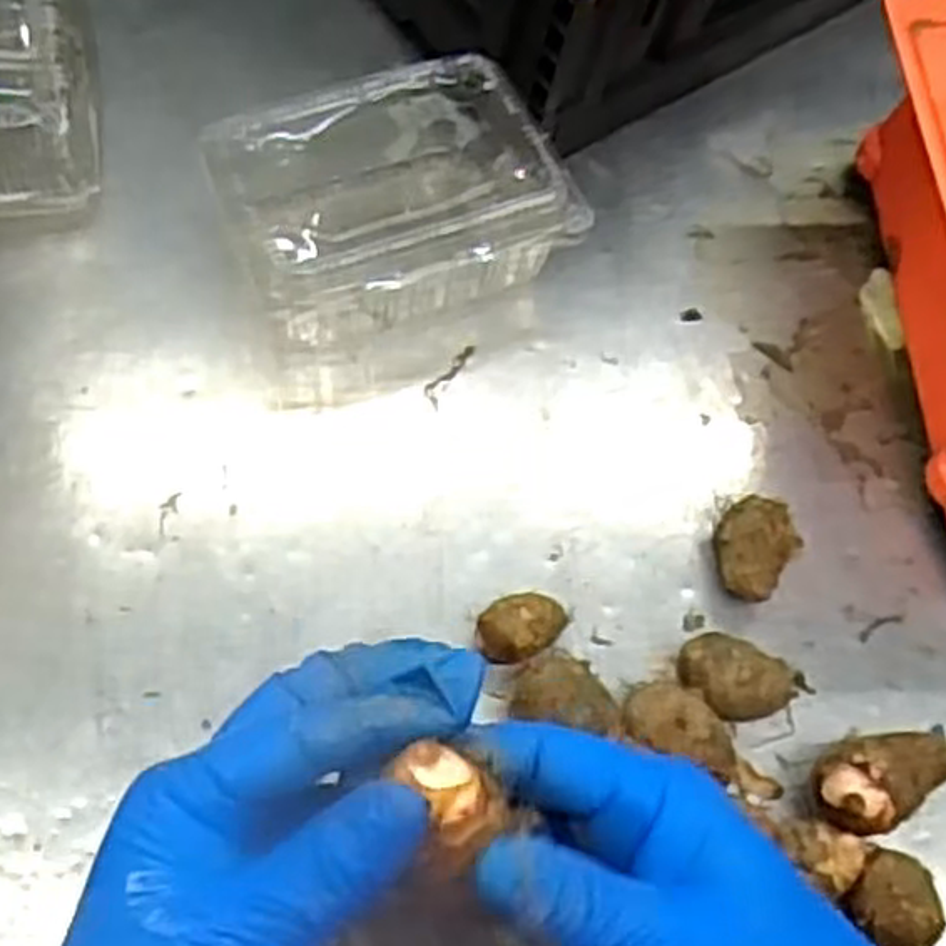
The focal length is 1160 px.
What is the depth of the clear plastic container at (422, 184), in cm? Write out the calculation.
Endpoints: (238, 249), (549, 142)
Real size ≈ 17.6 cm
Apparent size = √((549 - 238)² + (249 - 142)²) = 329 px
Distance = focal length · real size / apparent size = 1160 · 17.6 / 329 = 62.1 cm
